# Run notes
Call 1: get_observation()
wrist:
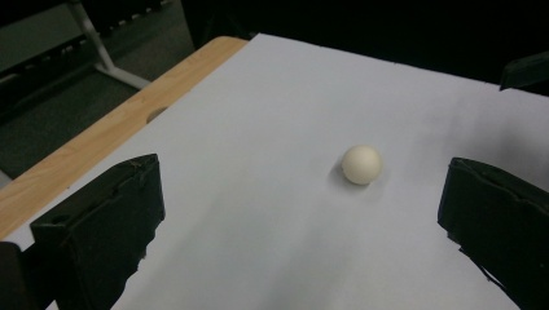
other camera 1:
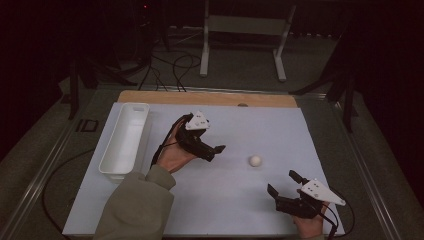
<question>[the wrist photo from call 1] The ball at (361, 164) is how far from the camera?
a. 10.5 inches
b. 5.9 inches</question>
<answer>a</answer>
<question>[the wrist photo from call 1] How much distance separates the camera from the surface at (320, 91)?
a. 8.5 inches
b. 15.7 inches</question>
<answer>b</answer>
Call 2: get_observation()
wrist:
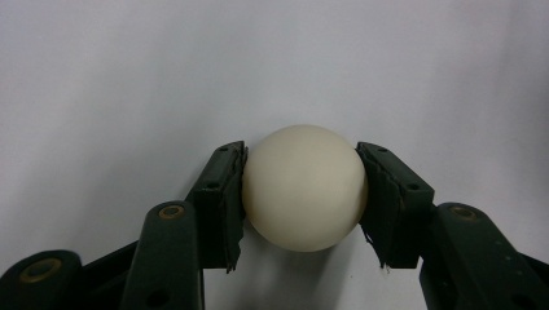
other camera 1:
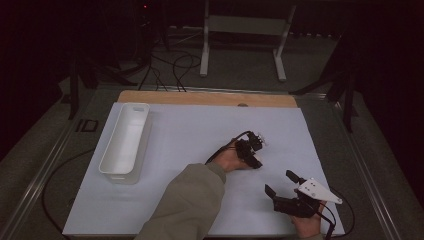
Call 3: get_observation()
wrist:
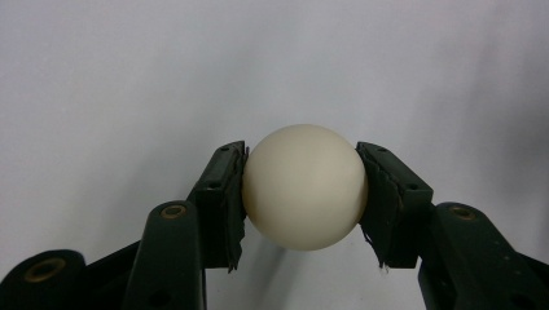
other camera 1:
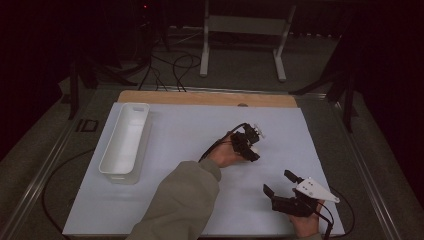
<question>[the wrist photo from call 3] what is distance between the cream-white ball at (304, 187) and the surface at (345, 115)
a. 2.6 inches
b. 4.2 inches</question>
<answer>b</answer>
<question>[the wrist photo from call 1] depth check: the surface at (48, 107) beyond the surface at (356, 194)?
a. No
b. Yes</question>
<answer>b</answer>
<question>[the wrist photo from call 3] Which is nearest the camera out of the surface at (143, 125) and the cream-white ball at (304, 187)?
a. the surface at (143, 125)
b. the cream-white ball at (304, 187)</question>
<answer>b</answer>
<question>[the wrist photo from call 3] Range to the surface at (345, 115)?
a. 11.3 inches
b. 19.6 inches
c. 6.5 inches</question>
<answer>c</answer>
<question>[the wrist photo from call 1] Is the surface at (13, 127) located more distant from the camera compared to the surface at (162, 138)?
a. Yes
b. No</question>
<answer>a</answer>
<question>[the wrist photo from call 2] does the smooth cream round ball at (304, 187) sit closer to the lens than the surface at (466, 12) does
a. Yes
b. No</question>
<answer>a</answer>
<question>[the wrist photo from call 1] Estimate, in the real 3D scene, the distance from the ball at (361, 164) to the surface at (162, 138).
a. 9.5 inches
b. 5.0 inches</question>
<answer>a</answer>
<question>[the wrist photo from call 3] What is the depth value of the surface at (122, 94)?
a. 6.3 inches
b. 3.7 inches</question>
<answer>a</answer>
